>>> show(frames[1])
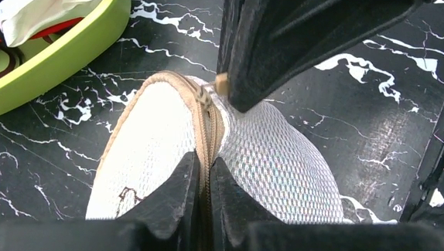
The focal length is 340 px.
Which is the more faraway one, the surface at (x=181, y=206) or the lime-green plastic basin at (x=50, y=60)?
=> It would be the lime-green plastic basin at (x=50, y=60).
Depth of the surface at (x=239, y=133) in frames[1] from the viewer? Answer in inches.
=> Around 5.7 inches.
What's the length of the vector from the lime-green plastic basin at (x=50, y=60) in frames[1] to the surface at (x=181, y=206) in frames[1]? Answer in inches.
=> roughly 10.2 inches
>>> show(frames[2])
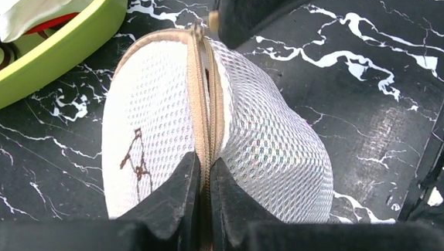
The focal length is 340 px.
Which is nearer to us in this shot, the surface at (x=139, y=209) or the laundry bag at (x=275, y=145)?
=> The surface at (x=139, y=209) sits closer.
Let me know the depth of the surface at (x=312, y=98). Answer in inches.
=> Depth: 12.4 inches.
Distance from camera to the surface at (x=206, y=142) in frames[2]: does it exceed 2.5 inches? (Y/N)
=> Y
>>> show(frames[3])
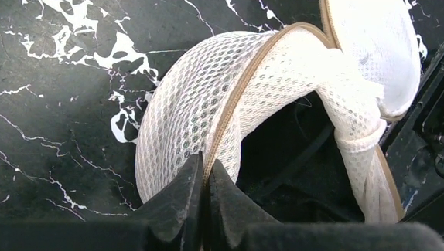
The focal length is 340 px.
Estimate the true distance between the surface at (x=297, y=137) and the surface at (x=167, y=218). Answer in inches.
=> I'd say 6.2 inches.
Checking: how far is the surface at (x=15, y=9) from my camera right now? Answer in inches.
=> About 7.6 inches.
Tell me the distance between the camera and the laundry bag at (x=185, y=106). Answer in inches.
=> It's 6.5 inches away.
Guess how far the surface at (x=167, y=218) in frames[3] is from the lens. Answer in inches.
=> Approximately 3.1 inches.
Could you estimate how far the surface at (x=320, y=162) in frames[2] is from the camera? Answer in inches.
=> The surface at (x=320, y=162) in frames[2] sits about 7.7 inches away.
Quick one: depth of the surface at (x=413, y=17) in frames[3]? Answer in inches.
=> The surface at (x=413, y=17) in frames[3] sits about 13.7 inches away.
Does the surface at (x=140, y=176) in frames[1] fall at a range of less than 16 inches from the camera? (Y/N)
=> Y
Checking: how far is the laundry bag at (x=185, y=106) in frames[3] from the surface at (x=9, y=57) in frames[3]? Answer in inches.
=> Estimated: 4.6 inches.
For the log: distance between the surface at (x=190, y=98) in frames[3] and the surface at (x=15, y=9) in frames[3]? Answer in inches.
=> About 4.9 inches.
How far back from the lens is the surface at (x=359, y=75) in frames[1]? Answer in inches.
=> Looks like 12.5 inches.
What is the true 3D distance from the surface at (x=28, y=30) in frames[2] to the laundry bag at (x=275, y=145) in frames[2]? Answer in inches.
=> My estimate is 10.8 inches.
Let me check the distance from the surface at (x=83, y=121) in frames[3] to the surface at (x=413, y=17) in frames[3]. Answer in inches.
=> About 13.2 inches, straight-line.
